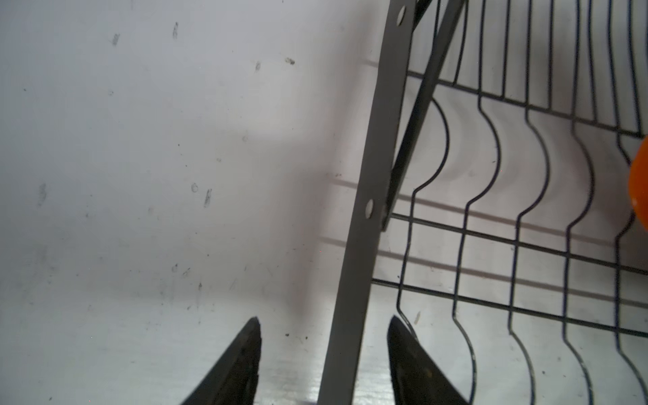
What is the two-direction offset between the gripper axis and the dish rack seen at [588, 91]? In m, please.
Right: 0.209 metres / up: 0.077 metres.
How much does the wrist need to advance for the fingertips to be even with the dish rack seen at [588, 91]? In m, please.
0.128 metres.
